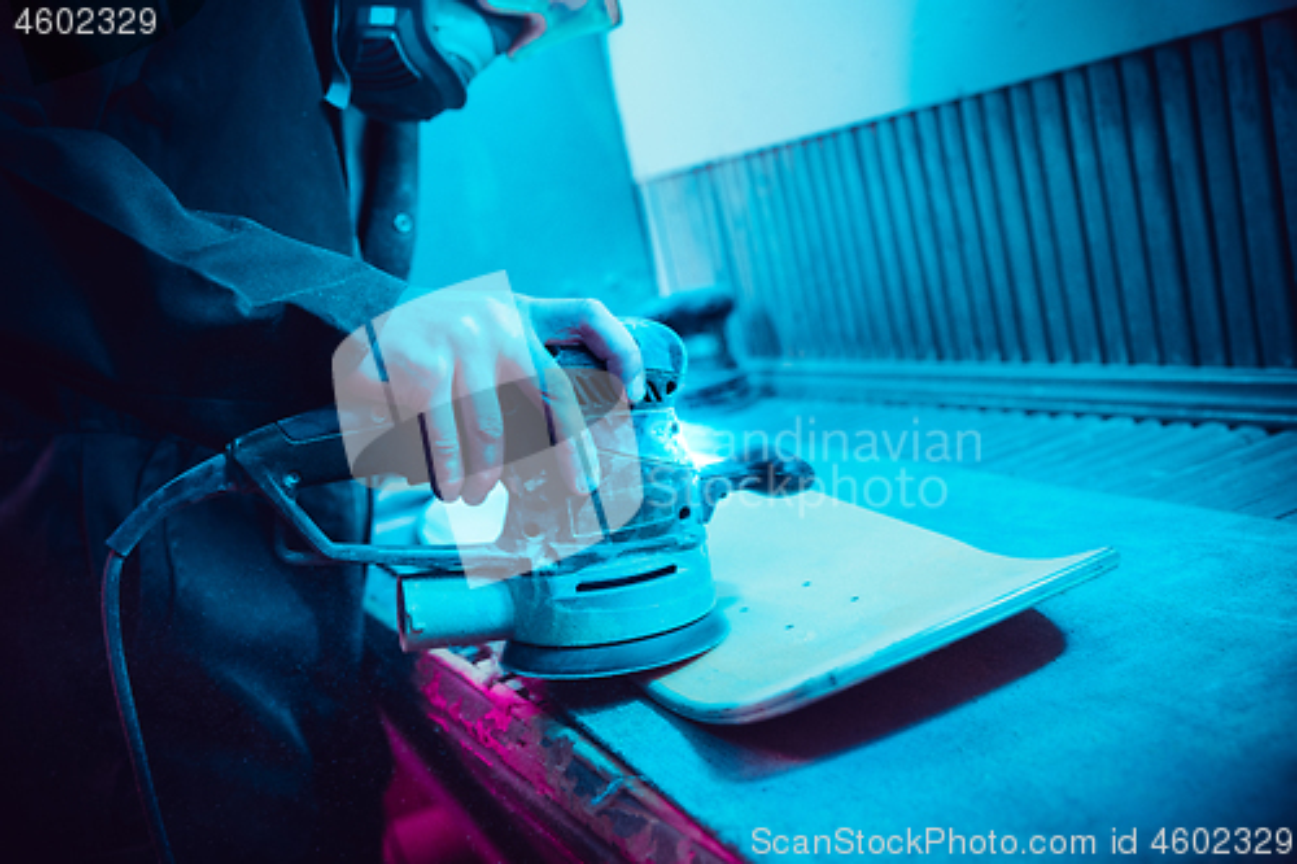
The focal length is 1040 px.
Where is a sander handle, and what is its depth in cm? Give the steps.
Pixel: (753, 476)
Endpoints: (699, 486), (813, 468)
Apparent size = sqrt((813 - 699)^2 + (486 - 468)^2) = 115 px
Physical size ≈ 8.8 cm
Depth = focal length * physical size / apparent size = 1040 * 8.8 / 115 = 79.6 cm
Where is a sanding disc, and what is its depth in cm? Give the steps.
Pixel: (616, 652)
Endpoints: (504, 668), (725, 636)
Apparent size = sqrt((725 - 504)^2 + (668 - 636)^2) = 223 px
Physical size ≈ 14.1 cm
Depth = focal length * physical size / apparent size = 1040 * 14.1 / 223 = 65.8 cm
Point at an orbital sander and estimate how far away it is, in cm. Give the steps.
Pixel: (546, 538)
Endpoints: (146, 502), (805, 486)
Apparent size = sqrt((805 - 146)^2 + (502 - 486)^2) = 659 px
Physical size ≈ 42.7 cm
Depth = focal length * physical size / apparent size = 1040 * 42.7 / 659 = 67.4 cm
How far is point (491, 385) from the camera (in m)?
0.624
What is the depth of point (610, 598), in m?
0.663
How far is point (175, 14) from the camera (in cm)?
75.5
